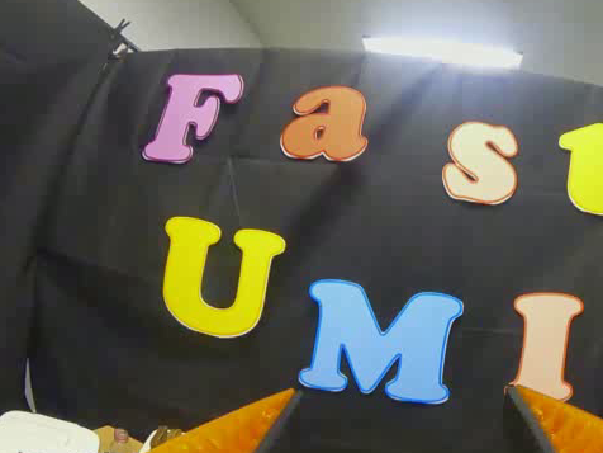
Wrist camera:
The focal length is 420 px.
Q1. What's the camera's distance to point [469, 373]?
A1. 32.3 inches

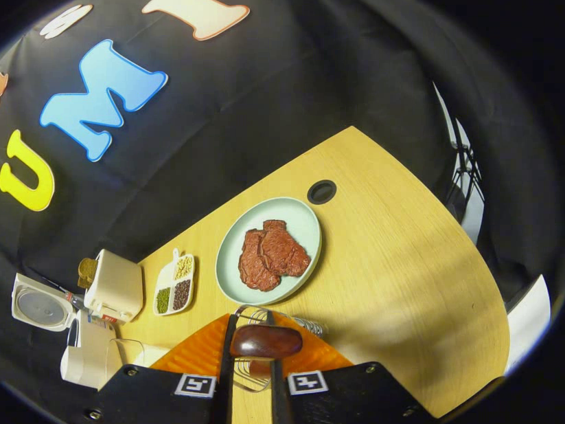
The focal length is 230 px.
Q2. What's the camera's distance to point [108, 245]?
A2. 25.8 inches

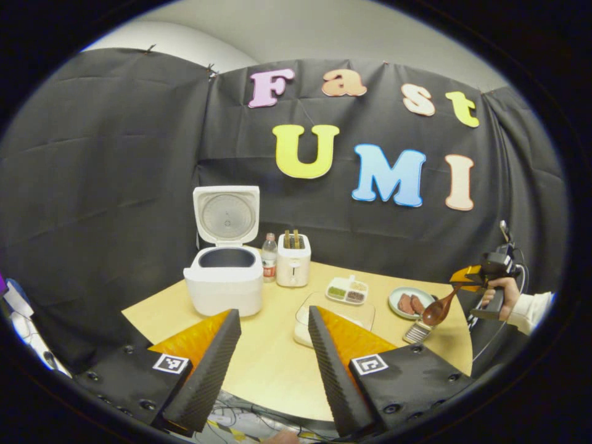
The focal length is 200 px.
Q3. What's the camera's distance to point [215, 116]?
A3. 45.9 inches

